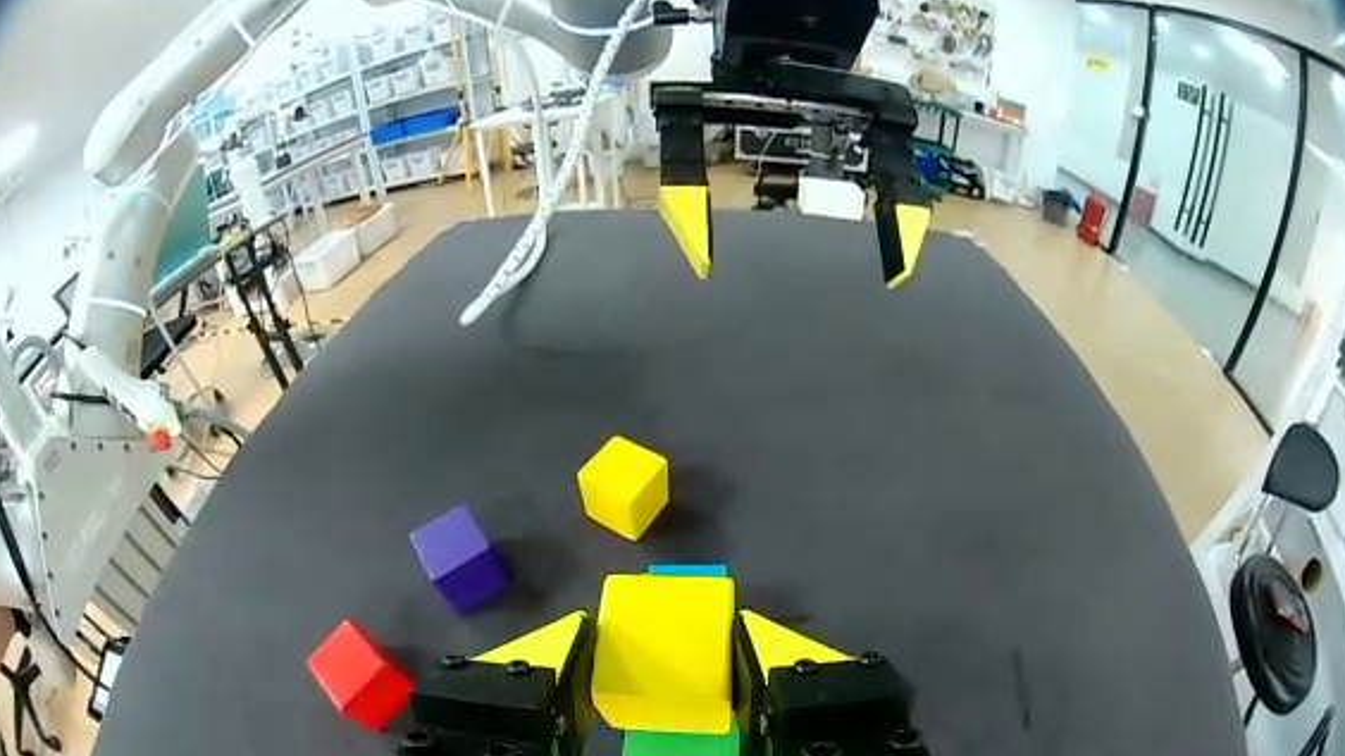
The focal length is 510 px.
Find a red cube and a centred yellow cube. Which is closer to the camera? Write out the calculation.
Red cube: pixel (356, 673), depth ≈ 14.7 cm
Centred yellow cube: pixel (625, 482), depth ≈ 21.9 cm
Depths: 14.7 < 21.9
Closer to the camera: red cube
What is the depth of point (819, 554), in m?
0.224
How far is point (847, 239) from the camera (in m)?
0.492
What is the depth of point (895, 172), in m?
0.204
